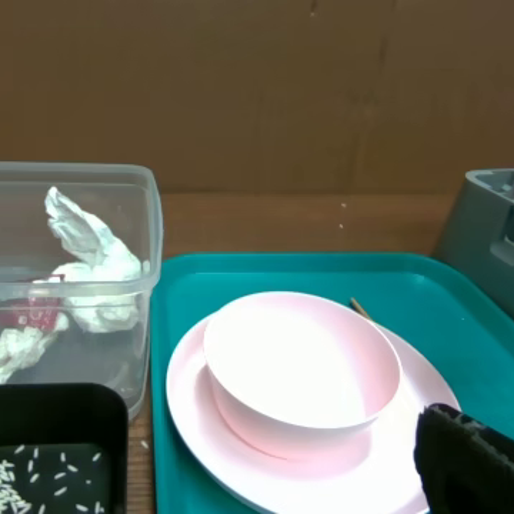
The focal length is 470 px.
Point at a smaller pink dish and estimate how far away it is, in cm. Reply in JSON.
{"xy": [304, 369], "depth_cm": 32.6}
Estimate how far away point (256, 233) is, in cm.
53.7
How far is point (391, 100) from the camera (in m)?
0.594
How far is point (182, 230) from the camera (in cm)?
52.9
